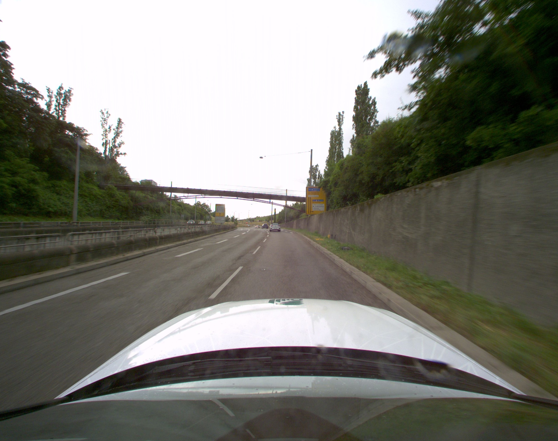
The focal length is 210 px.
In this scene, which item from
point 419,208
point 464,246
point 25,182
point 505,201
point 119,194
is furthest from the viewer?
point 119,194

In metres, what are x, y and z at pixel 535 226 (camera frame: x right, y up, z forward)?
(3.51, -0.10, 2.90)

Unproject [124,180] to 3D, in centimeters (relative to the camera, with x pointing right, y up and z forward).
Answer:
(-4235, 1026, 5570)

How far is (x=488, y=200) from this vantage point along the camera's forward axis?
362cm

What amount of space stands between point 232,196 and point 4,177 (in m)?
27.7

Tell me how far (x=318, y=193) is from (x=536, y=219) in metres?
24.9

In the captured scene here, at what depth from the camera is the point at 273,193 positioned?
153ft

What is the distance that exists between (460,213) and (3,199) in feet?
116

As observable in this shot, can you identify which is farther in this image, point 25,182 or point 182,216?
point 182,216

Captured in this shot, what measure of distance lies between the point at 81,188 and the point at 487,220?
147 feet

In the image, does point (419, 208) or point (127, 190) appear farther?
point (127, 190)

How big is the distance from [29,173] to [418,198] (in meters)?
36.4

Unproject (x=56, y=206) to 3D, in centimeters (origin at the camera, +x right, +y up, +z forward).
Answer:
(-2788, 152, 2576)

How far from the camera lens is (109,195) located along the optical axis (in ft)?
115

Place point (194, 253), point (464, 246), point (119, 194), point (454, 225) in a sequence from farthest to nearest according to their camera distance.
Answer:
1. point (119, 194)
2. point (194, 253)
3. point (454, 225)
4. point (464, 246)

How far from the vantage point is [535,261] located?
283 centimetres

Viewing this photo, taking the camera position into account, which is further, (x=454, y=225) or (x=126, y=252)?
(x=126, y=252)

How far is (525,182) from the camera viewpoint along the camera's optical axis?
3.08 m

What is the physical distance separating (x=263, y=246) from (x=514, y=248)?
11.2 m

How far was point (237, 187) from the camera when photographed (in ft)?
137

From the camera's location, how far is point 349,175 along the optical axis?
523 inches

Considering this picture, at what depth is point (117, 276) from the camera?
5930mm

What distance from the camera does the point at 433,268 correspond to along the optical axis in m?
4.72
